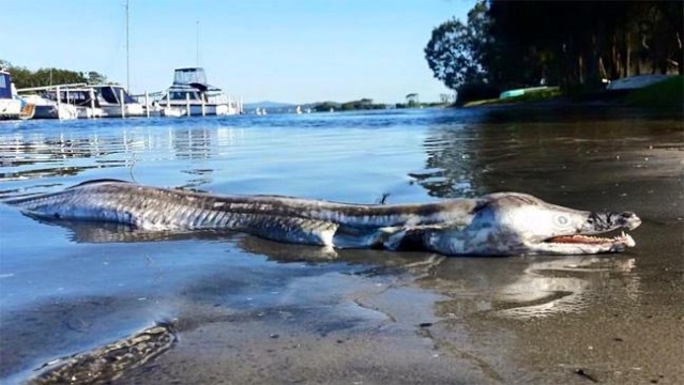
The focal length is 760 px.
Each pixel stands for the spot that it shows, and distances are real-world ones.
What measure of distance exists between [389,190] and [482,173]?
1.70m

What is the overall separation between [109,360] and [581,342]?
68.1 inches

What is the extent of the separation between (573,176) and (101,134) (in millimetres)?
21077

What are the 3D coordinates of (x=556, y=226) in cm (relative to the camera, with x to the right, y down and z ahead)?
(130, 21, 463)

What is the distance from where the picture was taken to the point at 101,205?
6082mm

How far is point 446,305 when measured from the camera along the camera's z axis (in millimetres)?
3482

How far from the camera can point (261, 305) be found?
3.54 meters

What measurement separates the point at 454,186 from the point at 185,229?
3.12 meters

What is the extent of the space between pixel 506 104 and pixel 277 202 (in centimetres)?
4881

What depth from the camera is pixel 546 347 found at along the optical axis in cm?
281

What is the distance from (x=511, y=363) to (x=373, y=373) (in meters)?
0.49

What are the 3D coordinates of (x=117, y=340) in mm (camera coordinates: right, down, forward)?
(-864, 570, 2920)

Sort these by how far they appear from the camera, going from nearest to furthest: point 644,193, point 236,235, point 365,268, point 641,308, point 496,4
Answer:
point 641,308
point 365,268
point 236,235
point 644,193
point 496,4

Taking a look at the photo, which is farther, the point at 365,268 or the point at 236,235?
the point at 236,235

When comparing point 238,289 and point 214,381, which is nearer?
point 214,381

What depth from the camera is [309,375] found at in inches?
99.9

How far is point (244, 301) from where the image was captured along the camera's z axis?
143 inches

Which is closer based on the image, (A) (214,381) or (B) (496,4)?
(A) (214,381)

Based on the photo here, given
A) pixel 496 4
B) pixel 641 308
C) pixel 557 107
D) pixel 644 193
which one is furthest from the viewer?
pixel 496 4

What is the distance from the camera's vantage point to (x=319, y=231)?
5078mm

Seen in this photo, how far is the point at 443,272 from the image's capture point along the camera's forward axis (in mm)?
4230

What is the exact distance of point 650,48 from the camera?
51969mm

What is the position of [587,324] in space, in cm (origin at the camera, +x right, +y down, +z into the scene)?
(100, 54, 310)
